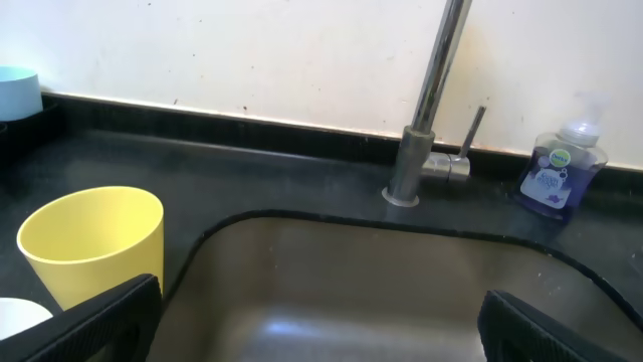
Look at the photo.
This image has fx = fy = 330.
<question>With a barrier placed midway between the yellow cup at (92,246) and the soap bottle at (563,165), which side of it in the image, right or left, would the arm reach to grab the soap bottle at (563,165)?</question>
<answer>right</answer>
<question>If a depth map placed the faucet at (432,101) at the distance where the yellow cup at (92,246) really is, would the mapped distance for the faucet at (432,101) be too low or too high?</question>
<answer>too low</answer>
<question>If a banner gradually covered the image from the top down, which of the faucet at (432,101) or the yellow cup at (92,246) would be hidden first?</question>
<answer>the faucet</answer>
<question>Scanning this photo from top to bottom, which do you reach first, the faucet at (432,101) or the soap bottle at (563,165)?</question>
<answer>the faucet</answer>
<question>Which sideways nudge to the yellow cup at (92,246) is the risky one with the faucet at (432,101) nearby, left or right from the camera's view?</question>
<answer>right</answer>
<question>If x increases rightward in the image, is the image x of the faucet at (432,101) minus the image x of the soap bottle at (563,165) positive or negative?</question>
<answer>negative</answer>
